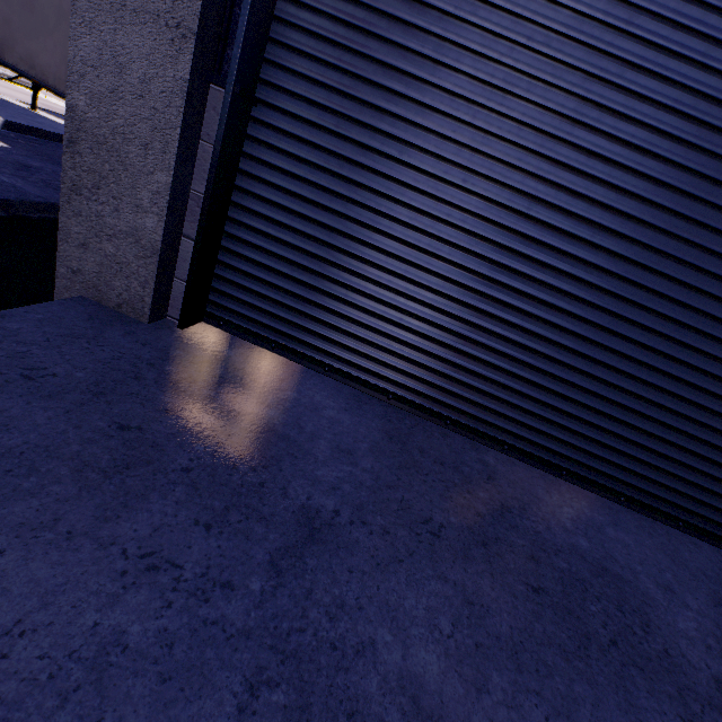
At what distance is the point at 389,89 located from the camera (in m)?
2.10

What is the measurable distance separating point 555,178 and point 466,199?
51cm

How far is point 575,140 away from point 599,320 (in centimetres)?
109

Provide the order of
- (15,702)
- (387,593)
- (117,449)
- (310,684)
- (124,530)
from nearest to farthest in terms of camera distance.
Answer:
(15,702)
(310,684)
(124,530)
(387,593)
(117,449)

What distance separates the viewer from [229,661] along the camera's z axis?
1.01 m

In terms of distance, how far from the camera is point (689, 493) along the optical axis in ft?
8.68

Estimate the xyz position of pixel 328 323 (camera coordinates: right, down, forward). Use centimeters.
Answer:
(-24, -28, 264)

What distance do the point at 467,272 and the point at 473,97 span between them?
38.2 inches

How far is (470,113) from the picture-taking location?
2078 millimetres

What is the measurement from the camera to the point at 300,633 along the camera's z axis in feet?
3.76

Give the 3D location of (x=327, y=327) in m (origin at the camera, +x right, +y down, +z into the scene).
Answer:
(-0.24, -0.24, 2.65)

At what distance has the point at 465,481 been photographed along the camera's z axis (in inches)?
88.4

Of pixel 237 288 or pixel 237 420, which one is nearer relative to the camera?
pixel 237 420

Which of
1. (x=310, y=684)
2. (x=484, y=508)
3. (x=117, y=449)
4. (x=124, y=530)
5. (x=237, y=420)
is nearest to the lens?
(x=310, y=684)

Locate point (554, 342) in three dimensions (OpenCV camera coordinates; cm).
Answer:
(131, -13, 244)

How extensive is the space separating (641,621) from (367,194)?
8.99 feet

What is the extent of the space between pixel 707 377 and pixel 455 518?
196cm

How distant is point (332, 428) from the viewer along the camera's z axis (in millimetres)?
2203

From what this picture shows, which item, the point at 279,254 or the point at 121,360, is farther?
the point at 279,254

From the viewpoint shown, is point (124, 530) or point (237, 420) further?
point (237, 420)

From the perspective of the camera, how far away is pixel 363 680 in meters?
1.10

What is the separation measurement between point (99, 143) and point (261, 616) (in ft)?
8.45

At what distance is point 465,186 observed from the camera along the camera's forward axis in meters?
2.21
